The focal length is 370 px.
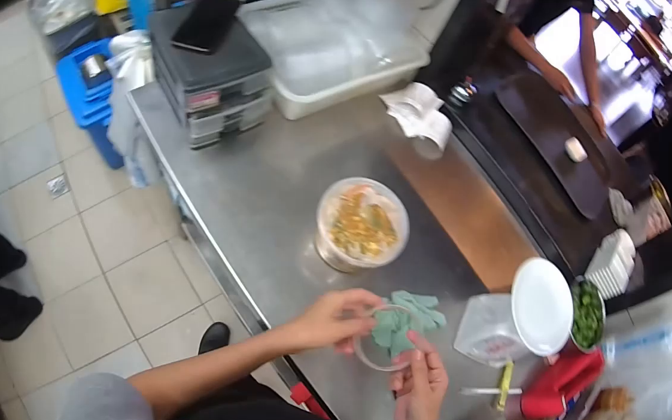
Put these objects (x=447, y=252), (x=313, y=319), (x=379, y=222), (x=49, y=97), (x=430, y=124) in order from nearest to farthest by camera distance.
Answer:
(x=313, y=319) → (x=379, y=222) → (x=447, y=252) → (x=430, y=124) → (x=49, y=97)

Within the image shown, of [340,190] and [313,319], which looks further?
[340,190]

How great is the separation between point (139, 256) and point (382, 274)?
3.510 feet

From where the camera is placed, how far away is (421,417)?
14.93 inches

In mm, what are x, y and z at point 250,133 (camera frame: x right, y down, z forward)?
(-167, -151, 702)

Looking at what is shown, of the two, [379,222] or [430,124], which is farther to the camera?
[430,124]

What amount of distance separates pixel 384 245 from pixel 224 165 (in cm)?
32.9

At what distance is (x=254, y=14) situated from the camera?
2.169 ft

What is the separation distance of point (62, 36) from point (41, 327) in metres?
1.17

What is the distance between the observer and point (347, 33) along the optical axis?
68.3 centimetres

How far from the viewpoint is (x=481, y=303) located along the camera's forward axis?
62.9cm

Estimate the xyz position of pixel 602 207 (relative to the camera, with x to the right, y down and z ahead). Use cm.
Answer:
(75.7, 0.3, 83.5)

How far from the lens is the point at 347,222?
1.888 ft

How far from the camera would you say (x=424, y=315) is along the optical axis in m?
0.59

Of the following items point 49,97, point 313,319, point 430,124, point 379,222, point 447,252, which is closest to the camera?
point 313,319

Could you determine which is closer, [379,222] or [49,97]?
[379,222]

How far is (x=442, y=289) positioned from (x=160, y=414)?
528 millimetres

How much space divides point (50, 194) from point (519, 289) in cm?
171.2

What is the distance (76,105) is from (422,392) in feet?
4.30

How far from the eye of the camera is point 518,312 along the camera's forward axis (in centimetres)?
49.6

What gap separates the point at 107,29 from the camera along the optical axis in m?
1.37

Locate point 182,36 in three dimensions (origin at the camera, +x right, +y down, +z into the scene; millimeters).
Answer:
(-250, -289, 525)

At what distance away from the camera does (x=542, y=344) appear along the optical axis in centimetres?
47.1
